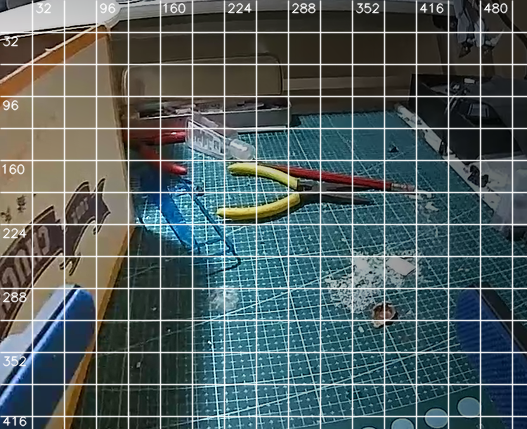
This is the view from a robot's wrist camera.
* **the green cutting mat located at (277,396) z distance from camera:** 20.4 cm
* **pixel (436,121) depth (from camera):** 45.1 cm
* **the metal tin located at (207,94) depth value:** 52.0 cm
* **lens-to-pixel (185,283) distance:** 27.2 cm
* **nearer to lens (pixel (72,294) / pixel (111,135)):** pixel (72,294)
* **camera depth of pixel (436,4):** 43.4 cm
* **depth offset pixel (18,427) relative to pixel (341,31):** -46.3 cm
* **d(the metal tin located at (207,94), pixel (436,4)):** 30.0 cm
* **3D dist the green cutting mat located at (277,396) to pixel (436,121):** 36.6 cm
